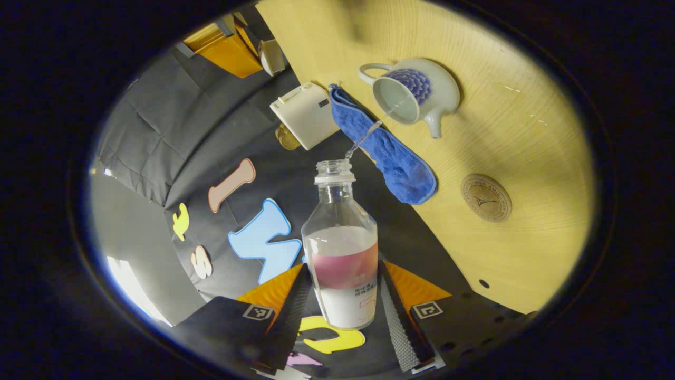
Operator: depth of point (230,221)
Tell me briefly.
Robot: The range from the camera to point (230,221) is 24.1in.
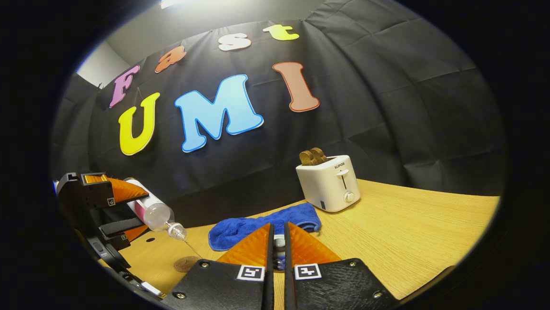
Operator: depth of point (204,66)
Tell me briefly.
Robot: The range from the camera to point (204,66) is 24.3in.
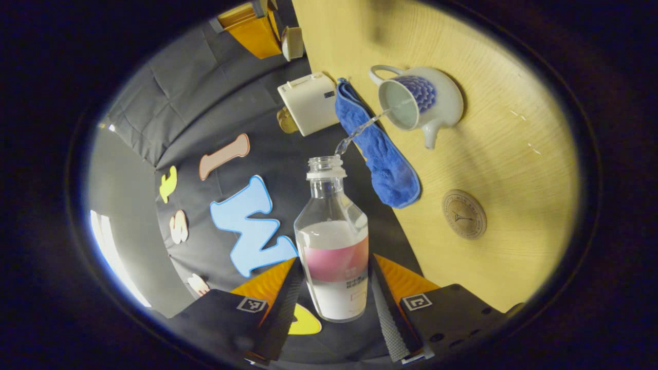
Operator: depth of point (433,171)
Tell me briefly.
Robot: The range from the camera to point (433,171) is 9.1in.
